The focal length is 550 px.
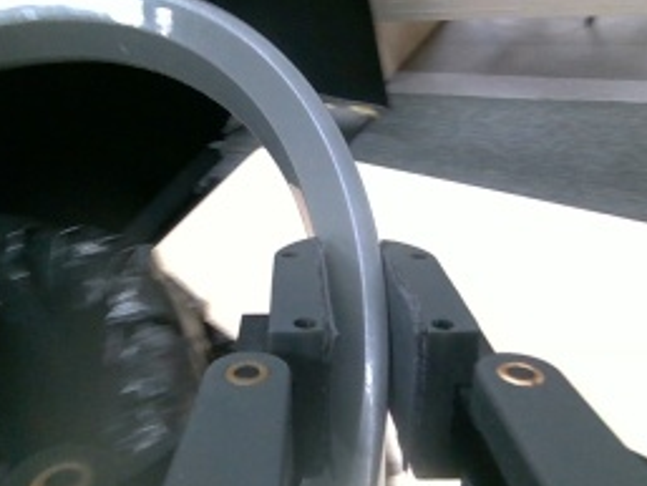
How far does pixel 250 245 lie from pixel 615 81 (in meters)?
1.44

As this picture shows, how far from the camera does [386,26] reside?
6.376ft

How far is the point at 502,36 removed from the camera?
6.505ft

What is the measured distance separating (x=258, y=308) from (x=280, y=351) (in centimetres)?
45.5

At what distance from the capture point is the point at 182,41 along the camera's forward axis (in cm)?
14.3

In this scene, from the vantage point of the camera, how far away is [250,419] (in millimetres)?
60

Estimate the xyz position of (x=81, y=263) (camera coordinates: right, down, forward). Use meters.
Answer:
(-0.085, 0.007, 0.188)

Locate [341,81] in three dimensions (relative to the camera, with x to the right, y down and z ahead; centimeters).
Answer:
(5.1, -48.3, 165.0)

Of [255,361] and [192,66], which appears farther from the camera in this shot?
[192,66]

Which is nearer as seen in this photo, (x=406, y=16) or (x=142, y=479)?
(x=142, y=479)

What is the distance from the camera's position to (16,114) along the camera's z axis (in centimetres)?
128.8

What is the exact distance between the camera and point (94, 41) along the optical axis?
0.523 ft

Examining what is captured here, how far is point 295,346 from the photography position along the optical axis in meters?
0.07

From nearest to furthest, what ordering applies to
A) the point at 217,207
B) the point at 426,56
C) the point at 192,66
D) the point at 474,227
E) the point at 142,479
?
1. the point at 142,479
2. the point at 192,66
3. the point at 474,227
4. the point at 217,207
5. the point at 426,56

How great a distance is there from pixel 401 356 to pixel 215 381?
0.03 metres

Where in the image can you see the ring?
(323, 177)

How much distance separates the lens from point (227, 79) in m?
0.14

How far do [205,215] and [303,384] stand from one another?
0.60 meters
